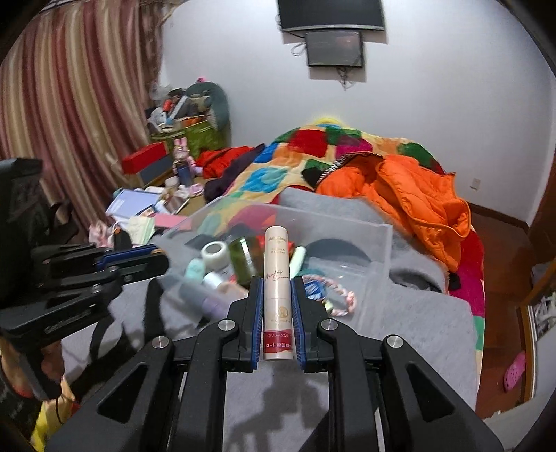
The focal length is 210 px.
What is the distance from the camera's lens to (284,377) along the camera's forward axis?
0.168 m

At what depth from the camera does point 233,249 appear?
0.247 m

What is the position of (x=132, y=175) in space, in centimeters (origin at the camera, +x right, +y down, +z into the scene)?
(-80.8, -32.3, 101.6)

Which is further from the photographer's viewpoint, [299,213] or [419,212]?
[419,212]

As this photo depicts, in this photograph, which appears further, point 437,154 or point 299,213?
point 437,154

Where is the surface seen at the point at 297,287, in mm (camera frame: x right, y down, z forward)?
(12, 29, 109)

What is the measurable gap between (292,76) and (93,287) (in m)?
1.753

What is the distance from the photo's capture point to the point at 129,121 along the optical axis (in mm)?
1377

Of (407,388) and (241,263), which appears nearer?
(407,388)

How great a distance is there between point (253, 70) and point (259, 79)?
0.326 ft

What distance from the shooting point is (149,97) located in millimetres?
1552

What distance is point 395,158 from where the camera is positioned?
0.468 m

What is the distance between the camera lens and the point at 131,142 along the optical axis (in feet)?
4.900

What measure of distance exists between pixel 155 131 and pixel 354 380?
2.180 metres

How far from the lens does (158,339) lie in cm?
6.5

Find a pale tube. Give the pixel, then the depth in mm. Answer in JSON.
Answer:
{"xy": [277, 292], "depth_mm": 111}

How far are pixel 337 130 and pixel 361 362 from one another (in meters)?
0.882

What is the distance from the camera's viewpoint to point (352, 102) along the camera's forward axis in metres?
1.292
